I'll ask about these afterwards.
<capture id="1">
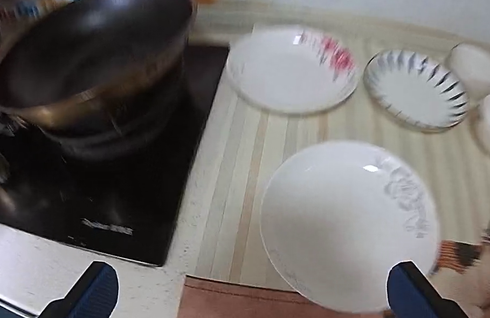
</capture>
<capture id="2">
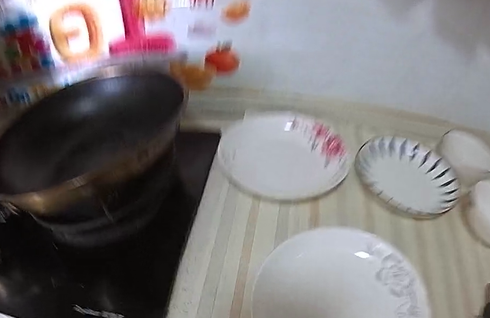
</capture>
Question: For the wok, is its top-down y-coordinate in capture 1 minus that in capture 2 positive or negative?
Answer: negative

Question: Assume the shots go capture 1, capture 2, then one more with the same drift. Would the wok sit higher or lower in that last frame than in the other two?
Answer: lower

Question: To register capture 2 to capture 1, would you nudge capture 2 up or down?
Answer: up

